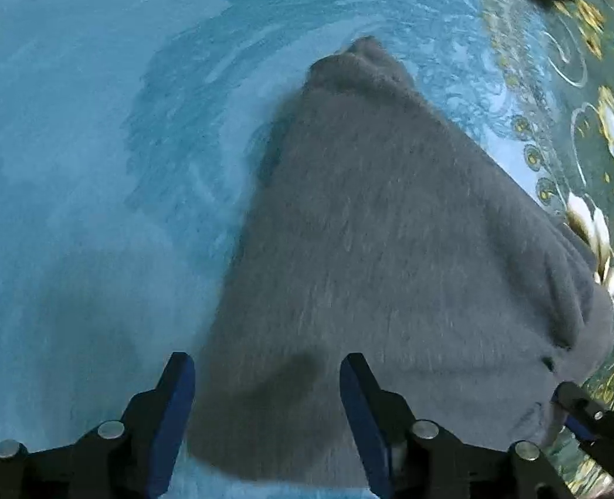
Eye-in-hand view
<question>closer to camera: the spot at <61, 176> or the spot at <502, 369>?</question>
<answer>The spot at <61, 176>.</answer>
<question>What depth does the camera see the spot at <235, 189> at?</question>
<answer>Around 181 millimeters.</answer>
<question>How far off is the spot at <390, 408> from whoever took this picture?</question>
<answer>Around 85 millimeters.</answer>
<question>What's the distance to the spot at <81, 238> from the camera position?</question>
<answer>Around 156 millimeters.</answer>
